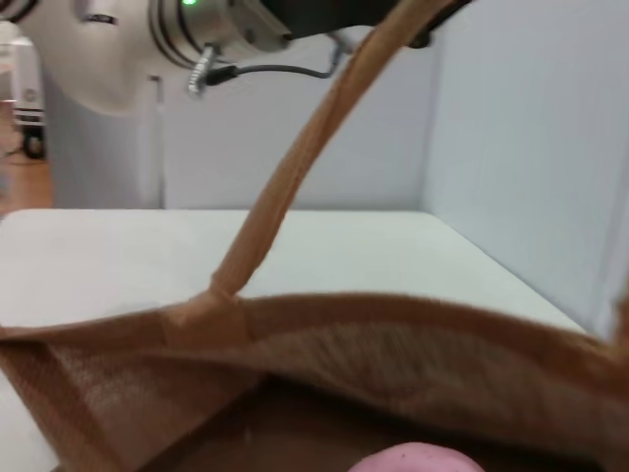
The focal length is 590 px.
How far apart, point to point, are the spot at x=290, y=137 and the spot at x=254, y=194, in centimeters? 9.4
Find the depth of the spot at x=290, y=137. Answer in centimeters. 81.4
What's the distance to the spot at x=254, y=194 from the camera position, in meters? 0.832
